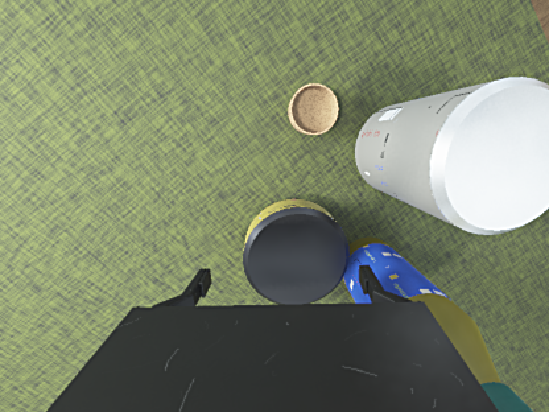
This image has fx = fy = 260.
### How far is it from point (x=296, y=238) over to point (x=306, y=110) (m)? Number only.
0.10

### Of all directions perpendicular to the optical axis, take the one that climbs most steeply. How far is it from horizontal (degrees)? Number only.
15

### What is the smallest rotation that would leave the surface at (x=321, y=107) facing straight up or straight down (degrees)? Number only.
0

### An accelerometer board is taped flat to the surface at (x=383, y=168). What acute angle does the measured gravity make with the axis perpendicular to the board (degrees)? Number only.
90

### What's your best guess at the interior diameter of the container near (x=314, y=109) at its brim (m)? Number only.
0.03

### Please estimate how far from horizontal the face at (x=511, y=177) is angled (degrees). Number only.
0

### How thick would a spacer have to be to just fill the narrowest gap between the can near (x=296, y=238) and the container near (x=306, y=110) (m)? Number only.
0.05

